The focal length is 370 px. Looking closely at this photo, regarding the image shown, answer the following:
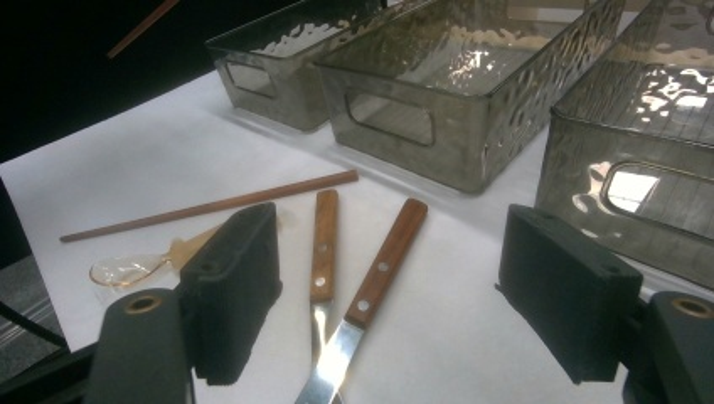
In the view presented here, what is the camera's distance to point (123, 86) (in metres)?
0.57

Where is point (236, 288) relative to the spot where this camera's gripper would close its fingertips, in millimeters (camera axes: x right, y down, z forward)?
(-32, 10, -42)

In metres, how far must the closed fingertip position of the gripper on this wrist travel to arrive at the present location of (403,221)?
0.13

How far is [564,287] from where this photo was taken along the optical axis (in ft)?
0.25

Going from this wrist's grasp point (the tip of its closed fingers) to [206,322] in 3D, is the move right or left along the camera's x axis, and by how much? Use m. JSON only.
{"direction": "left", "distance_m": 0.036}

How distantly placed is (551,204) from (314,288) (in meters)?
0.15

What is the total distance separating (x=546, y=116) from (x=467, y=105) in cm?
11.8

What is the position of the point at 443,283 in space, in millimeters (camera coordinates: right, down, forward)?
(50, 47, 210)

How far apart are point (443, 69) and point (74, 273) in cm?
39.7

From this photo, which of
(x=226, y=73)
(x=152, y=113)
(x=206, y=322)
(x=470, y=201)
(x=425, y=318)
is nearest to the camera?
(x=206, y=322)

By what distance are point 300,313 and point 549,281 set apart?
0.16m

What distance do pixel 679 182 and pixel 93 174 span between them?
0.47 meters

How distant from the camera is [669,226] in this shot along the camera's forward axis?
169 millimetres

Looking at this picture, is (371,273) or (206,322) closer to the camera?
(206,322)

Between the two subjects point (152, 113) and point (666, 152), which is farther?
point (152, 113)

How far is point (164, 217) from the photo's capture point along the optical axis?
0.982 feet

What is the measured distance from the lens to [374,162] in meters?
0.31

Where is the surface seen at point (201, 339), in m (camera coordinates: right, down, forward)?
(-0.029, 0.025, 0.067)

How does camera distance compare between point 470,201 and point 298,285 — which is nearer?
point 298,285

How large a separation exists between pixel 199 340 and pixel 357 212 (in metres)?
0.20

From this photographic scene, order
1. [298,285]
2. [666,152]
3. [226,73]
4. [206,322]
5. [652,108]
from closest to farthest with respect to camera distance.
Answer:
1. [206,322]
2. [666,152]
3. [298,285]
4. [652,108]
5. [226,73]

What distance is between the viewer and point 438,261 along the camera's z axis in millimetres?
222

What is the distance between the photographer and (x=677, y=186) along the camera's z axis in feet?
0.53

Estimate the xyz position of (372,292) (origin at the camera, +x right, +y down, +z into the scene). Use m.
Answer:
(0.009, 0.049, 0.201)

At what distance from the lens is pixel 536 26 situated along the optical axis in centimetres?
40.3

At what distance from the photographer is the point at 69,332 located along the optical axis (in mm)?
229

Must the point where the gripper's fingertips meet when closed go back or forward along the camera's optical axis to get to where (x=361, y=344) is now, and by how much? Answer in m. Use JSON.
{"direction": "forward", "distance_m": 0.079}
